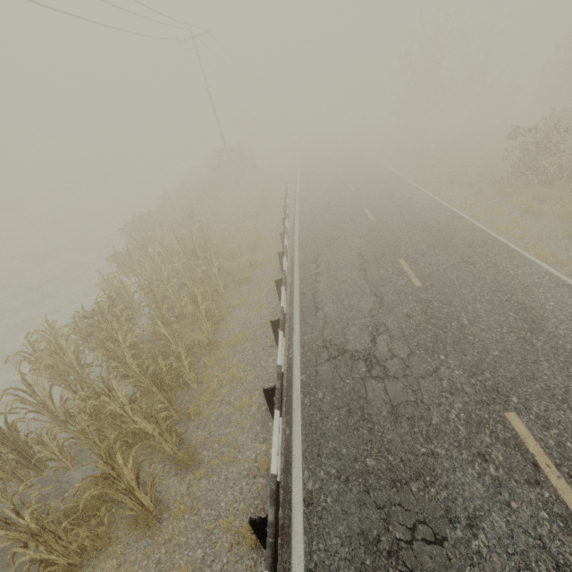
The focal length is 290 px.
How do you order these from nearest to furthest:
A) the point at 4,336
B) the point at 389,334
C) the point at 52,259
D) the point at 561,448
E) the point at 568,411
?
the point at 561,448
the point at 568,411
the point at 389,334
the point at 4,336
the point at 52,259

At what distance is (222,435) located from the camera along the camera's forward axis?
5.73 metres

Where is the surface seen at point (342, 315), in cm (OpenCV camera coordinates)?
(156, 82, 788)

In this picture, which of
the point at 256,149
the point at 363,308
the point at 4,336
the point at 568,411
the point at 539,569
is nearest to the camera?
the point at 539,569

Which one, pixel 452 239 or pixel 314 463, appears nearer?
pixel 314 463

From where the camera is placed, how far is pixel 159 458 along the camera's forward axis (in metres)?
5.57

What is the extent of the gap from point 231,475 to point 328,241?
9.36m

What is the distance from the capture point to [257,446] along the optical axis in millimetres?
5414

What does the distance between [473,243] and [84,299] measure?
16306mm

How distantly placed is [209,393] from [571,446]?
646cm

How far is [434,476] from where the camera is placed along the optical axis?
4.25 meters

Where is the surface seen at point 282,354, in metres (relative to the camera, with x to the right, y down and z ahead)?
(-0.07, 1.49, 6.23)

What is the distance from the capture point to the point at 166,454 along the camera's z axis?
18.4 feet

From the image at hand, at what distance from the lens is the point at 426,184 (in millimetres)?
17484

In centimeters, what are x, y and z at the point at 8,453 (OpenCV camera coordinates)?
(-524, 317, 540)

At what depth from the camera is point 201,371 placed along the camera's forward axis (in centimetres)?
732

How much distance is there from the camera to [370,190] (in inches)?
691

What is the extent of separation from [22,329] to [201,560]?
12621 millimetres

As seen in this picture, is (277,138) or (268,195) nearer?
(268,195)

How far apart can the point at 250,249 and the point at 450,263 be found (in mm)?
8105

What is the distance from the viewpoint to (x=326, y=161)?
29625mm

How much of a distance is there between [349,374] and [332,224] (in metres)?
9.18
